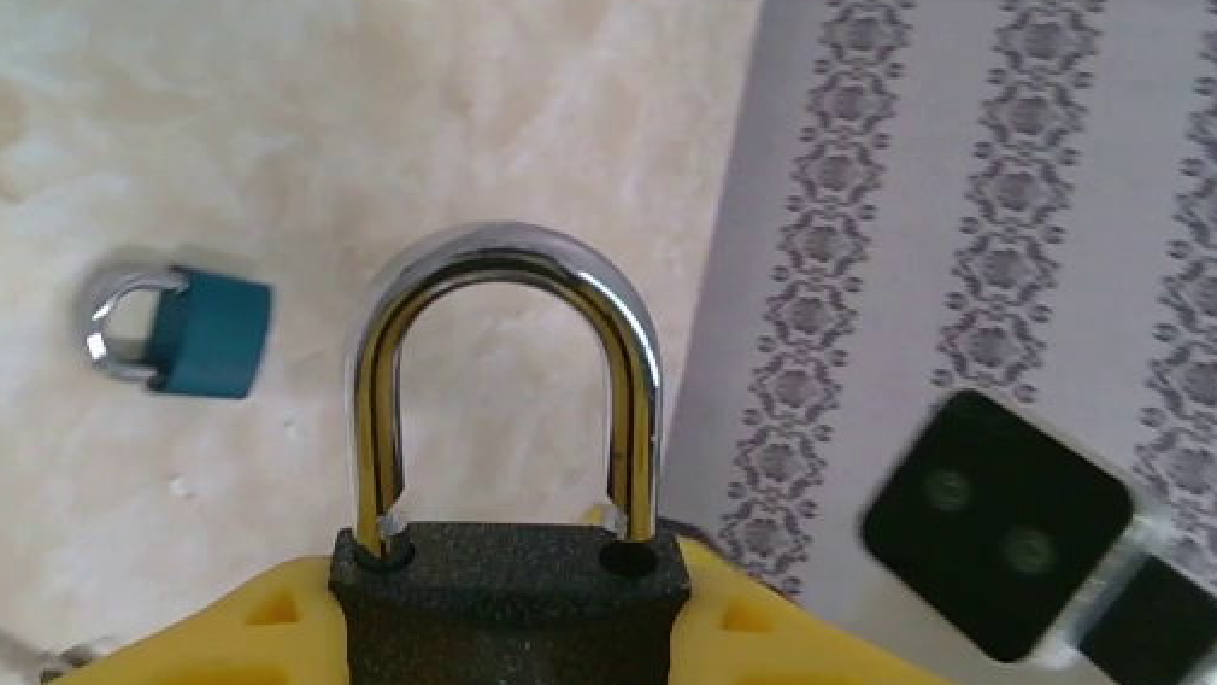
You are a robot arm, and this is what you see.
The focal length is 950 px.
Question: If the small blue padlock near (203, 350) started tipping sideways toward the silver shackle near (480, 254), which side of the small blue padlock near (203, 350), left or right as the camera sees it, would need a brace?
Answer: right

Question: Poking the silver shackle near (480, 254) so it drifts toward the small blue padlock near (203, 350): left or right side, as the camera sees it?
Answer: right

